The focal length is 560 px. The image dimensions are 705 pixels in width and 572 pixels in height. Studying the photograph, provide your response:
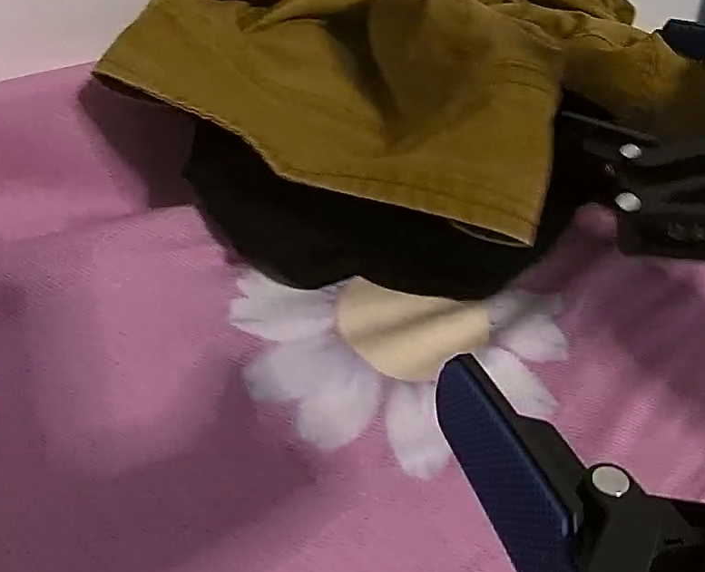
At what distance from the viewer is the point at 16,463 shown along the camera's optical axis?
0.155 m

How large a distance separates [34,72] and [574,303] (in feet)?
0.894

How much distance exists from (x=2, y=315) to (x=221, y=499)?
0.112 meters

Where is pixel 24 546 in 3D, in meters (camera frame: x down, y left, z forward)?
(0.087, 0.095, 0.139)

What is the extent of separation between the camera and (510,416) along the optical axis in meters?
0.096

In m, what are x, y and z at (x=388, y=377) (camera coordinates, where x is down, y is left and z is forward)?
(0.034, -0.014, 0.204)

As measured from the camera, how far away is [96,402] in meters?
0.176

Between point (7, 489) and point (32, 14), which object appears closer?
point (7, 489)

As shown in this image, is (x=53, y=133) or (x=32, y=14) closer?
(x=32, y=14)

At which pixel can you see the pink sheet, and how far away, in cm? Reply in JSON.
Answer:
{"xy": [114, 536], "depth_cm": 14.9}

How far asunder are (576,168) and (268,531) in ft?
0.688

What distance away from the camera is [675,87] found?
8.89 inches

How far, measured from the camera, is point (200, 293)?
0.701ft

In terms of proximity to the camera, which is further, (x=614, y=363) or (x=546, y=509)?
(x=614, y=363)

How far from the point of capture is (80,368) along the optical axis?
18.2 centimetres

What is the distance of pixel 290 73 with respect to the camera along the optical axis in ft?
0.717

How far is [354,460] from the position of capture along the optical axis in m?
0.182

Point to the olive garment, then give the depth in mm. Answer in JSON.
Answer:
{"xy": [369, 91], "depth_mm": 217}

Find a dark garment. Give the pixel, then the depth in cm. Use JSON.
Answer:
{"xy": [352, 236], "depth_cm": 22.3}

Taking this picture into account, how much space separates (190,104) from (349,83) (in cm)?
6.7
